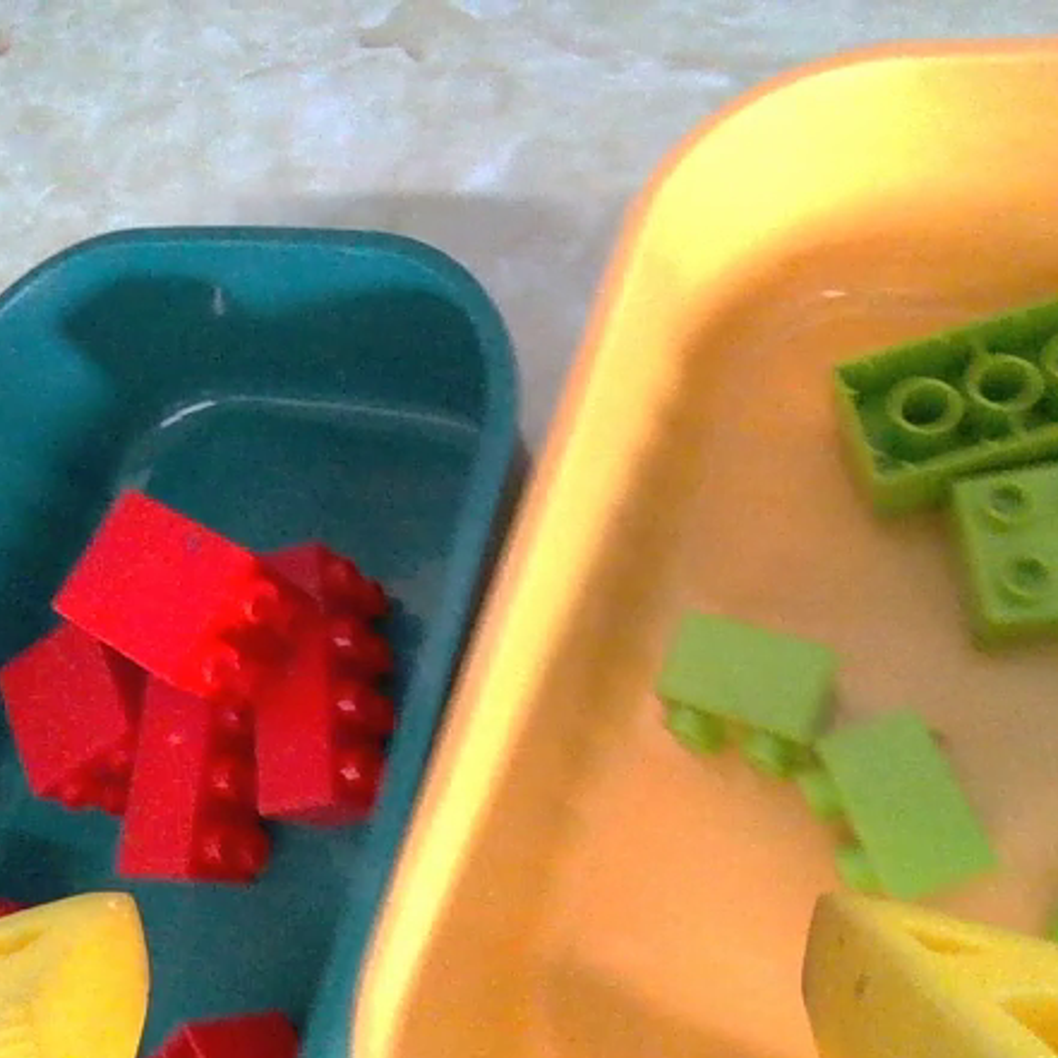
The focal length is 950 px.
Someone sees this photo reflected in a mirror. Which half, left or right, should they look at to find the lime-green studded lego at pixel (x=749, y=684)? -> Left.
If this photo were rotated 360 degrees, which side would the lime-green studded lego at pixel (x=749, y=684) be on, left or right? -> Right.
